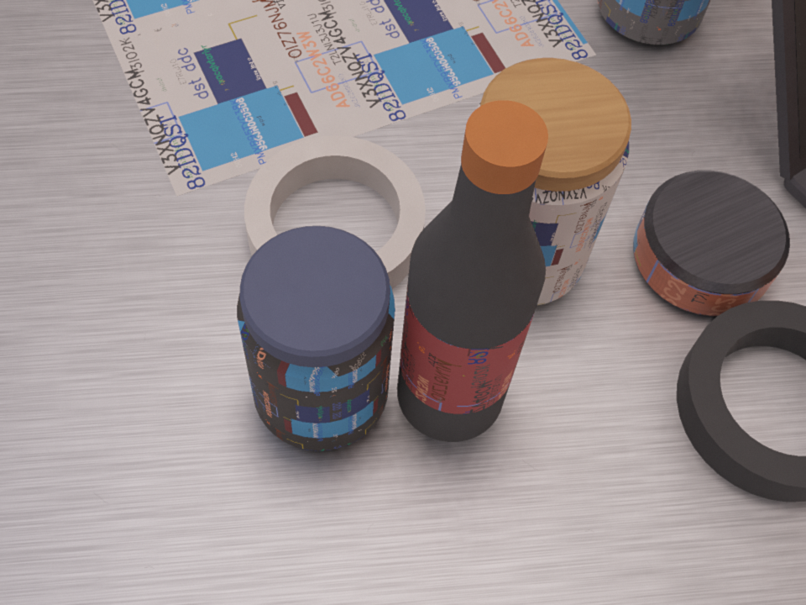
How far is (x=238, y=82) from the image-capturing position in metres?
0.669

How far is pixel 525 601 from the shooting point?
51.8 cm

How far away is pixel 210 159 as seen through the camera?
63.9 centimetres

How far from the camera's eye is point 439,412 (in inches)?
20.66

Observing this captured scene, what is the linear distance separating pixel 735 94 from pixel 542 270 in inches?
12.44

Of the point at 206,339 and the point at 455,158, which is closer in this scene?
the point at 206,339

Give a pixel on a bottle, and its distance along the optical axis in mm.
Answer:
(474, 280), 419 mm

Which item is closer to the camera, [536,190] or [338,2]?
[536,190]

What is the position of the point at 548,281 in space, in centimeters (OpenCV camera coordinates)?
(8.1, -1.2, 56.9)

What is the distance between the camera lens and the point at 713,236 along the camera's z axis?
58.7cm

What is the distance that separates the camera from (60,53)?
2.211ft

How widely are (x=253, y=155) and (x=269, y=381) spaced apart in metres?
0.207

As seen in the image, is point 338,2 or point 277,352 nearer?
point 277,352

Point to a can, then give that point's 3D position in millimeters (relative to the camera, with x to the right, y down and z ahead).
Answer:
[710,242], at (176, -34, 585)

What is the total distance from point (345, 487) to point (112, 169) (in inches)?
9.86

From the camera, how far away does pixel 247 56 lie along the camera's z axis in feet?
2.231

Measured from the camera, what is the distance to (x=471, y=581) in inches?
20.51

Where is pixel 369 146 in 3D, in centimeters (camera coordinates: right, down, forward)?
(-2.0, -9.4, 62.0)

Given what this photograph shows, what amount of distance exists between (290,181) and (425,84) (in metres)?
0.123
